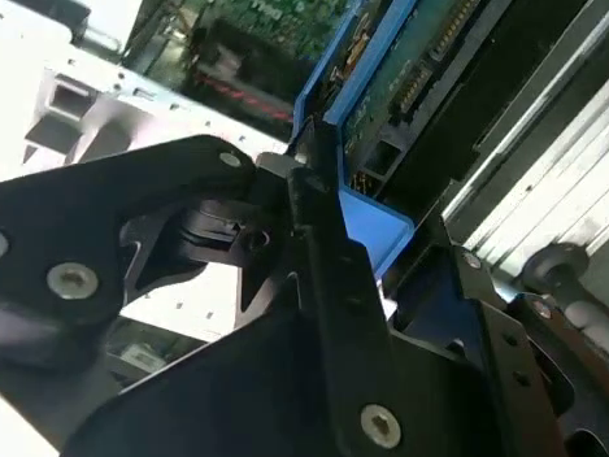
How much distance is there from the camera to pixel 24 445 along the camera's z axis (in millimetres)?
67

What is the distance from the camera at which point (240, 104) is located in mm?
317

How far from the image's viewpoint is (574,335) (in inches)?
4.56

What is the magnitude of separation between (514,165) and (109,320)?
1.642ft

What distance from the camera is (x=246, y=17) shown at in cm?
42.4

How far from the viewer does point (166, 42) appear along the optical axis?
37.3cm

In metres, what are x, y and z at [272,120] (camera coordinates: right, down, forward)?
(-0.020, -0.069, 0.324)

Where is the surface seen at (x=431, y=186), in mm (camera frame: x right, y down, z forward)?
(33, -11, 131)

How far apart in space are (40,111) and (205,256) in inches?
17.86

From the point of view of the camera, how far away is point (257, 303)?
10.6 cm

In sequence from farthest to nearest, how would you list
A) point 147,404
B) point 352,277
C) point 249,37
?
point 249,37, point 352,277, point 147,404

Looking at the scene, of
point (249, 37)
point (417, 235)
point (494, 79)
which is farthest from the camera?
point (249, 37)

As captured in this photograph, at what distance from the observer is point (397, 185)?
0.133 m

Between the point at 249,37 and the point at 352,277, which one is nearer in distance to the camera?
the point at 352,277

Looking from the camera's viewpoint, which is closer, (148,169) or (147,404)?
(147,404)

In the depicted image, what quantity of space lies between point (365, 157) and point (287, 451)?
0.081 metres

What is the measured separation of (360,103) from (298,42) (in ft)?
1.032

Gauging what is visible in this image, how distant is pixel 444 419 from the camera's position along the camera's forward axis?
8.0 cm

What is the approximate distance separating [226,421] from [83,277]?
28mm

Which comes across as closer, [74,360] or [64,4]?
[74,360]

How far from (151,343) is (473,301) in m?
1.940

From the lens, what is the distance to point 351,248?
0.098 meters

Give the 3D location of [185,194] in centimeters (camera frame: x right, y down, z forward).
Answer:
(-2.3, -0.7, 9.9)
